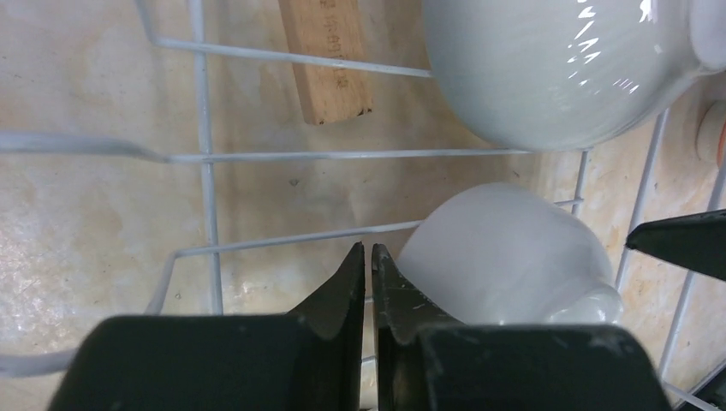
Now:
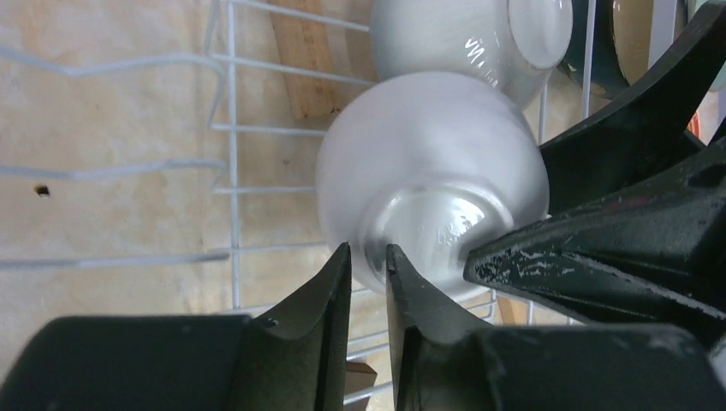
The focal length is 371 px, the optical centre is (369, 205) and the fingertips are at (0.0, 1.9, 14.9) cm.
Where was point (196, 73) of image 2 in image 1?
[154, 60]
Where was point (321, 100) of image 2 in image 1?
[345, 98]
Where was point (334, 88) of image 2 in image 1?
[365, 78]
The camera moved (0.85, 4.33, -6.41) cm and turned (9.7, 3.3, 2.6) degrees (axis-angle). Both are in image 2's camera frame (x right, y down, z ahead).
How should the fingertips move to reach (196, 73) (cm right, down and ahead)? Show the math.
Match in image 1: (154, 60)
Lens distortion: small
With the camera's turn undone = (154, 60) rotated by (-9.7, -3.3, -2.6) degrees = (131, 135)
Parallax in x = 131 - 196 = -65 px
Pixels from centre = 131 - 369 = -238 px
Depth = (focal length × move right - pixels from centre × move ahead) / parallax = (371 × 0.85 - (-238) × (-6.41)) / (-65) = (315.35 - 1525.58) / (-65) = -1210.23 / (-65) = 18.6 cm
Right of the camera = (x - centre x) × depth / focal length = (196 - 369) × 18.6 / 371 = -8.7 cm
Down from the camera = (y - centre y) × depth / focal length = (73 - 205) × 18.6 / 371 = -6.6 cm
Offset = (right, down, depth) - fingertips = (-8.7, -6.6, 18.6) - (0.0, 1.9, 14.9) = (-8.7, -8.5, 3.7) cm
Between the fingers? no
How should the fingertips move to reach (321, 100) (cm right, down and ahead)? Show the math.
Match in image 1: (345, 98)
Lens distortion: small
With the camera's turn undone = (345, 98) rotated by (-9.7, -3.3, -2.6) degrees = (321, 165)
Parallax in y = 165 - 100 = 65 px
Pixels from centre = 165 - 205 = -40 px
Depth = (focal length × move down - pixels from centre × move ahead) / parallax = (371 × 4.33 - (-40) × (-6.41)) / 65 = (1606.43 - 256.4) / 65 = 1350.03 / 65 = 20.8 cm
Right of the camera = (x - centre x) × depth / focal length = (321 - 369) × 20.8 / 371 = -2.7 cm
Down from the camera = (y - centre y) × depth / focal length = (100 - 205) × 20.8 / 371 = -5.9 cm
Offset = (right, down, depth) - fingertips = (-2.7, -5.9, 20.8) - (0.0, 1.9, 14.9) = (-2.7, -7.8, 5.9) cm
Between the fingers? no
